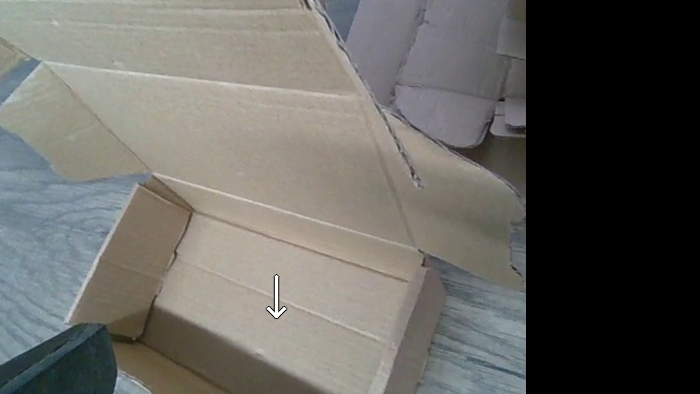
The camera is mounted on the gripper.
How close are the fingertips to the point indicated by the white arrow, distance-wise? 180 mm
